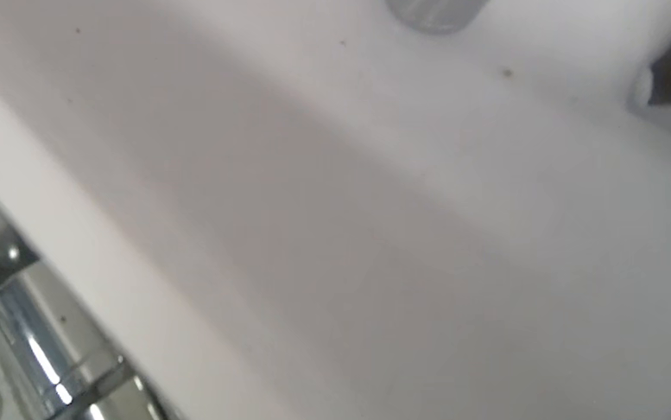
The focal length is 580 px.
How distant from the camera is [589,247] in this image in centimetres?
12.9

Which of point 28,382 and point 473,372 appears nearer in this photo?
point 28,382

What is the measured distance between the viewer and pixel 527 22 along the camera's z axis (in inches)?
5.35

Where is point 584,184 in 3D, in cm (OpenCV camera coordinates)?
(4.4, -0.6, 13.2)

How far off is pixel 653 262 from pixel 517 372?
0.032 meters

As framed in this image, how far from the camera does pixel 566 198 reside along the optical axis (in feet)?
0.427

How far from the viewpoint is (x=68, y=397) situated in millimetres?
100

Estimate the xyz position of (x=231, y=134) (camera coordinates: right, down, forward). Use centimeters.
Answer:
(-2.1, -1.4, 11.7)

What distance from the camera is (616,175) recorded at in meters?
0.133

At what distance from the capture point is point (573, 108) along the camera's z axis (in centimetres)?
13.4

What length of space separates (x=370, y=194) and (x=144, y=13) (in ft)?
0.190

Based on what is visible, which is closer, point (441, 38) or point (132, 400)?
point (132, 400)

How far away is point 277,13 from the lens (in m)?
0.124

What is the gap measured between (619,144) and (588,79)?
0.013m

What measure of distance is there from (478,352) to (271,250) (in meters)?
0.039

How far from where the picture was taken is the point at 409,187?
123 millimetres

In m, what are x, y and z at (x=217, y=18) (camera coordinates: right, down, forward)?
(-0.025, -0.038, 0.120)

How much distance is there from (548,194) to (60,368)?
97mm

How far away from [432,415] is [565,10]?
81 millimetres

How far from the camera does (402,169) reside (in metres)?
0.124
